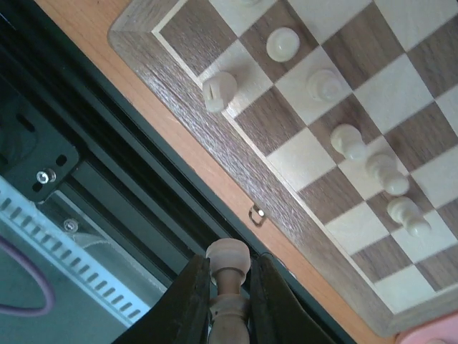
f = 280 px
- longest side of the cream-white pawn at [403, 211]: 3 cm.
